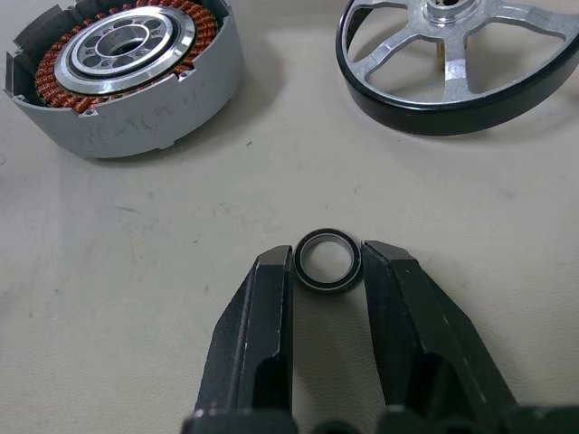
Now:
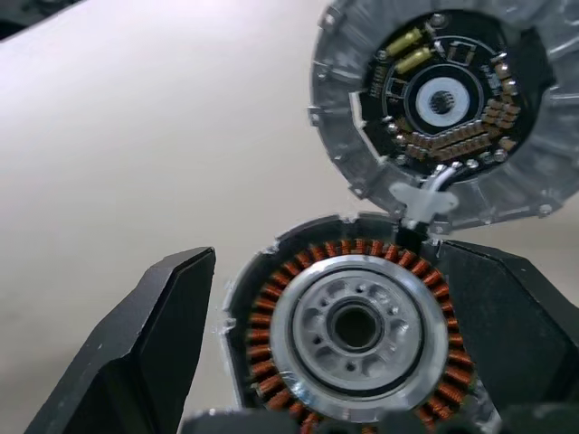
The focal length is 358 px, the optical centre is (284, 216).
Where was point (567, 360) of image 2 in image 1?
on the gripper
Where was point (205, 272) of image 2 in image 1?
on the gripper
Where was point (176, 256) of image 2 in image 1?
on the gripper
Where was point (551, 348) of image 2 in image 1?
on the gripper
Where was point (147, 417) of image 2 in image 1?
on the gripper
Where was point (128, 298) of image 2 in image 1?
on the gripper
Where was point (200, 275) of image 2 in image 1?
on the gripper
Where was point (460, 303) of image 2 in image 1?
on the gripper
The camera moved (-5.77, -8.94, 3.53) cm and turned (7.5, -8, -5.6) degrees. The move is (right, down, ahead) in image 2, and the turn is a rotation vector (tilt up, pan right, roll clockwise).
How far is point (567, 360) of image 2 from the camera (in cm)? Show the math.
Match in image 1: it moves with the camera, so can't triangulate
Depth: about 6.0 cm
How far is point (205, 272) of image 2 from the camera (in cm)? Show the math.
Match in image 1: it moves with the camera, so can't triangulate
Depth: about 9.4 cm
